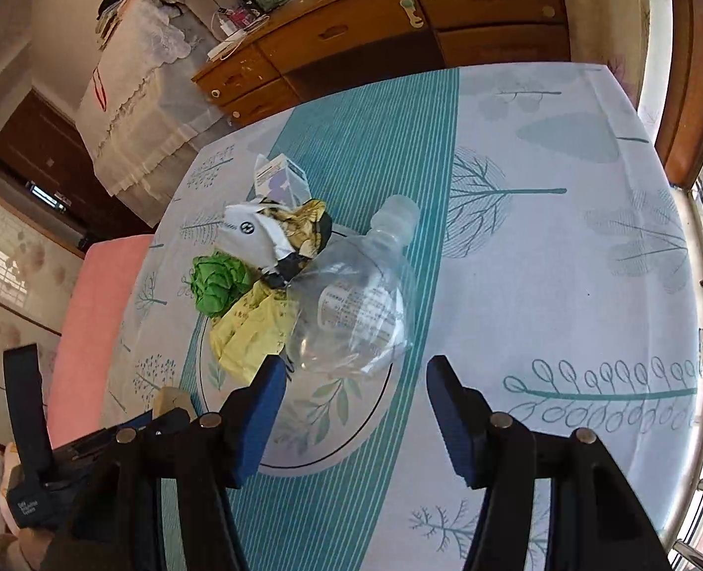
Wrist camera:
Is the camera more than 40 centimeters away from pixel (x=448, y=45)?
yes
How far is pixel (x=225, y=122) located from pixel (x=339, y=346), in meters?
1.267 meters
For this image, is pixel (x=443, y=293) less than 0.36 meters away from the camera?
yes
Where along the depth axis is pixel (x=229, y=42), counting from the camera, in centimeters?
74.7 centimeters
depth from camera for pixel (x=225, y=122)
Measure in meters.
1.081 meters
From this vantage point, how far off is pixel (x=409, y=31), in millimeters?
544 millimeters
